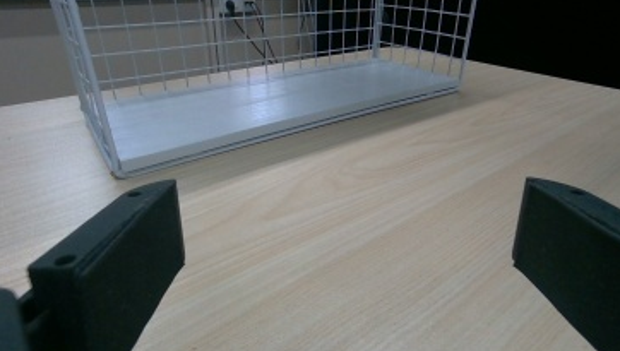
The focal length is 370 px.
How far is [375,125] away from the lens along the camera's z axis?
0.361 meters

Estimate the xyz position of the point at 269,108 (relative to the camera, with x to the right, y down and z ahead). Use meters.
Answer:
(-0.042, -0.071, 0.394)

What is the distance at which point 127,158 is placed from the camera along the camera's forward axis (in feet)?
0.951

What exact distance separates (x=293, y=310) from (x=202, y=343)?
0.040 meters

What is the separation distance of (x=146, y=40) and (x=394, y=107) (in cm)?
141.6

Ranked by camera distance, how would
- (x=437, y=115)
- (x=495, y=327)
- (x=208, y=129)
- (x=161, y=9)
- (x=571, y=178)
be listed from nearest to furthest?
(x=495, y=327)
(x=571, y=178)
(x=208, y=129)
(x=437, y=115)
(x=161, y=9)

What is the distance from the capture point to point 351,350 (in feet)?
0.494

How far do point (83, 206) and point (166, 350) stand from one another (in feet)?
0.440

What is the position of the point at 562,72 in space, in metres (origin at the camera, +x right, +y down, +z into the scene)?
(0.551, -0.224, 0.787)

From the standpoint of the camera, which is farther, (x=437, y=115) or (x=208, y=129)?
(x=437, y=115)

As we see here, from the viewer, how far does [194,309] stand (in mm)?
169

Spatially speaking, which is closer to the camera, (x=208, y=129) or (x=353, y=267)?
(x=353, y=267)

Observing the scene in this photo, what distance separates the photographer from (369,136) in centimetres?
33.9

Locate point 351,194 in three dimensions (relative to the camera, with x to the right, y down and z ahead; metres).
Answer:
(0.029, 0.013, 0.252)

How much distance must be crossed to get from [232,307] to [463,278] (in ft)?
0.369

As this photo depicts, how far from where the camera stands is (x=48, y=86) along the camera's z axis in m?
1.441

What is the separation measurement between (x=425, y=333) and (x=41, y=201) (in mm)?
244

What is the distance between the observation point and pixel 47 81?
143.0cm

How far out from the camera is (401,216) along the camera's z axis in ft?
0.753

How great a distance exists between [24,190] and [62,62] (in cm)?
147.4

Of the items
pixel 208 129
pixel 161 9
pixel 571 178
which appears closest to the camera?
pixel 571 178

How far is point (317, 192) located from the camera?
25.3 centimetres

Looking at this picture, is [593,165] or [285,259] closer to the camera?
[285,259]
